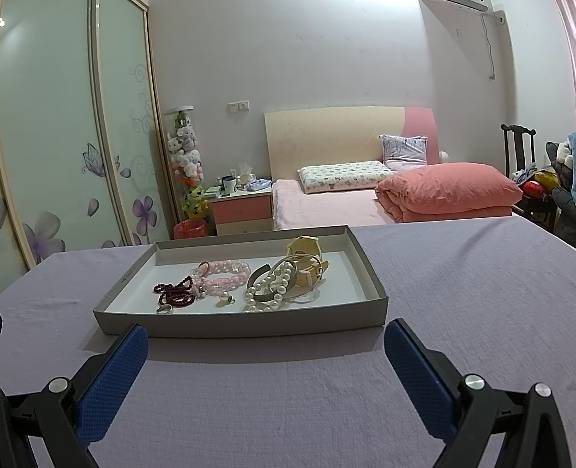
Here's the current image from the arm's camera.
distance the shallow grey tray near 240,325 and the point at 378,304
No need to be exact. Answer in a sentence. The vector from the shallow grey tray near 240,325 to the point at 378,304 has a length of 5 inches.
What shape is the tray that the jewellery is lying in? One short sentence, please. The tray is rectangular with low, straight sides.
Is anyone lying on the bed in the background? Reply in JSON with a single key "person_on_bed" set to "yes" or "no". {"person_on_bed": "no"}
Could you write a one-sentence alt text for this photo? A tray of bracelets and other jewellery sits on a pale purple surface between two gripper fingers, with a bed and a flower-decorated wardrobe in the background.
